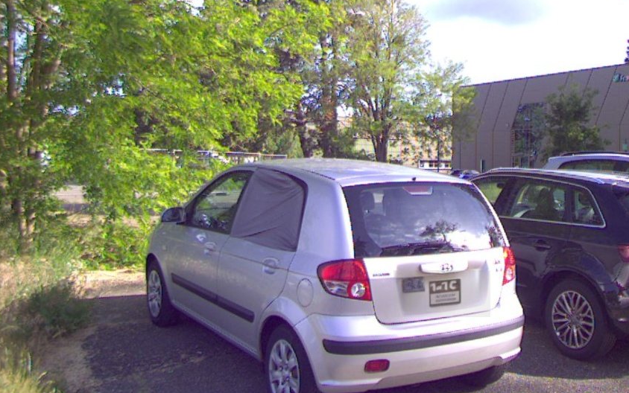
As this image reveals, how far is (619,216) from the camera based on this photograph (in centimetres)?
558

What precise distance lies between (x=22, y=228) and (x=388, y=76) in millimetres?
39378

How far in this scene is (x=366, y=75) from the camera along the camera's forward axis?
4826cm

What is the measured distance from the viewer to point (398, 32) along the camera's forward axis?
4624cm

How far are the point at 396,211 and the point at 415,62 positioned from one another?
145 feet

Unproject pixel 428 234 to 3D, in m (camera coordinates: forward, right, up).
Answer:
(4.98, 0.79, -0.25)

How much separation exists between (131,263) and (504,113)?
6810 cm

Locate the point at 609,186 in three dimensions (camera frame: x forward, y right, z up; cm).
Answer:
(577, 239, 8)

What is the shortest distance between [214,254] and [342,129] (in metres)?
40.8

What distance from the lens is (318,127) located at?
51.0m

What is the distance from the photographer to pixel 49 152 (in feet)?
23.8

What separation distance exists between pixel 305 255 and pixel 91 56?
2.83m

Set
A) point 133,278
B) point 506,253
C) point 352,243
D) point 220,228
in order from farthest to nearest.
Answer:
point 133,278 → point 220,228 → point 506,253 → point 352,243

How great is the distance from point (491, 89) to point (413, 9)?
1290 inches

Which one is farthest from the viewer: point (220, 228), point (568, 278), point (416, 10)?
point (416, 10)

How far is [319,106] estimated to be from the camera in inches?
2011

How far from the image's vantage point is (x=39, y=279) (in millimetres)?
6569

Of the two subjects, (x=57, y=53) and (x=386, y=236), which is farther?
(x=57, y=53)

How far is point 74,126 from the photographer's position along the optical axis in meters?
6.84

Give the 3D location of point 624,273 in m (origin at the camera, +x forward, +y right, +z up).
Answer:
(5.30, 2.31, -0.55)

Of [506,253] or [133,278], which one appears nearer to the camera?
[506,253]

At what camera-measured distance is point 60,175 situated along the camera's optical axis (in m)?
7.14

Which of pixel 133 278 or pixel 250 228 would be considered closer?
pixel 250 228
